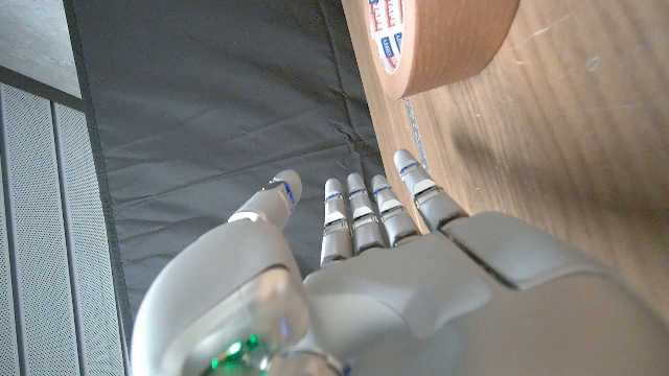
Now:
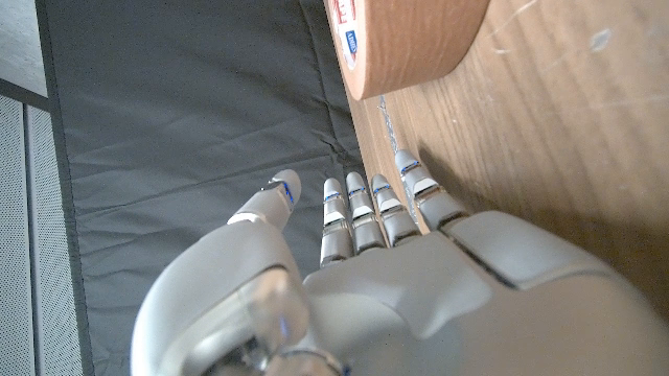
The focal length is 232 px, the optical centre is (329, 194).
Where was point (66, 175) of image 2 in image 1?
[101, 168]
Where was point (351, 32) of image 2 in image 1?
[386, 38]
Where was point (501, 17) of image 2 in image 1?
[520, 36]
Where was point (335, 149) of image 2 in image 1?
[352, 139]
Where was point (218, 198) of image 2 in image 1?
[242, 188]
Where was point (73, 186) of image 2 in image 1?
[108, 178]
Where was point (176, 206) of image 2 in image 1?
[203, 195]
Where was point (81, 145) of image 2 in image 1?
[113, 140]
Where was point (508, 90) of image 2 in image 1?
[525, 93]
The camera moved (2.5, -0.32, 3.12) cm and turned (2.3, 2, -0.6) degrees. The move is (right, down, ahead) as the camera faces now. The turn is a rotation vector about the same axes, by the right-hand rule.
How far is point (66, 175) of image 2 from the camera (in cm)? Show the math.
Same point in image 1: (101, 168)
Lens distortion: small
With the camera's turn undone = (101, 168) rotated by (-2.3, -2, 0.6) degrees = (86, 174)
Disparity in x = 86 − 66 = 20 px
Pixels from centre = 86 − 329 = -243 px
Depth = (focal length × move right − pixels from centre × move ahead) / disparity = (232 × 2.5 − (-243) × 3.12) / 20 = (580 − (-758.16)) / 20 = 1338.16 / 20 = 66.9 cm
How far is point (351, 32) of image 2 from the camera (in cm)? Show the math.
Same point in image 1: (386, 38)
Lens distortion: small, but non-square pixels can throw off triangulation
Depth ≈ 16.3 cm
